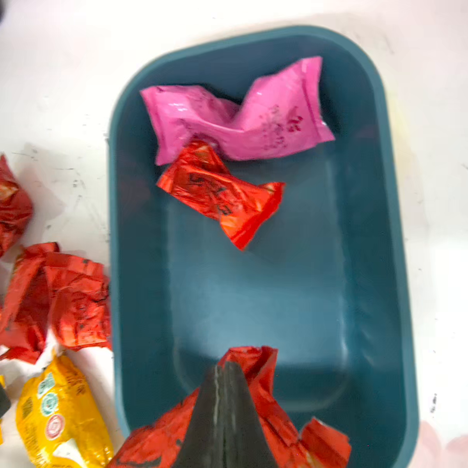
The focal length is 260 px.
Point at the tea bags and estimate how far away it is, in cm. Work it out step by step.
Location: (220, 194)
Opposite edges: (180, 154), (266, 220)
Apparent size = √((266 - 180)² + (220 - 154)²) = 108 px
Actual size ≈ 7.9 cm
Distance from the camera = focal length · actual size / apparent size = 260 · 7.9 / 108 = 19.0 cm
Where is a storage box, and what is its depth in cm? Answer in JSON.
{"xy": [254, 303], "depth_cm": 21.4}
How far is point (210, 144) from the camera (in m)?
0.19
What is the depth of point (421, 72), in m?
0.20
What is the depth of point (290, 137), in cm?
18.4
